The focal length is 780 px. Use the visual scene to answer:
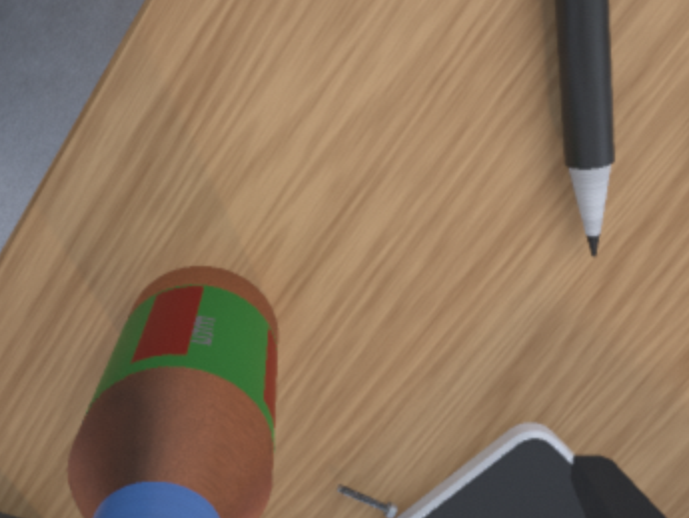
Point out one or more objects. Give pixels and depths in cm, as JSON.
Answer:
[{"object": "marker", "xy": [584, 39], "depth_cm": 22.0}, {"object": "bolt", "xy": [374, 503], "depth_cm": 29.1}, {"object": "bottle", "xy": [178, 437], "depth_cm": 18.0}]

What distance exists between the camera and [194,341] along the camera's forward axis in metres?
0.209

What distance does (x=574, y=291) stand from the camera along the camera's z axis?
0.876ft

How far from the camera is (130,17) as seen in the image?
1051mm

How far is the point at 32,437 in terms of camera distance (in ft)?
0.908

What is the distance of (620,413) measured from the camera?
28.7cm

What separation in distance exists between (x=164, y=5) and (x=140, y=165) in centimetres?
4.9

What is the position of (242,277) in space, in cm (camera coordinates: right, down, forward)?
(-3.4, 0.6, 25.8)

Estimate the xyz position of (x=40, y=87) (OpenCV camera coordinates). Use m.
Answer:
(-0.428, -0.241, 1.080)

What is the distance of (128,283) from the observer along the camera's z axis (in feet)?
0.840

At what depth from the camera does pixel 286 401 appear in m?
0.277

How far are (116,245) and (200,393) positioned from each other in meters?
0.083

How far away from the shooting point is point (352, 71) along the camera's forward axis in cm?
23.4
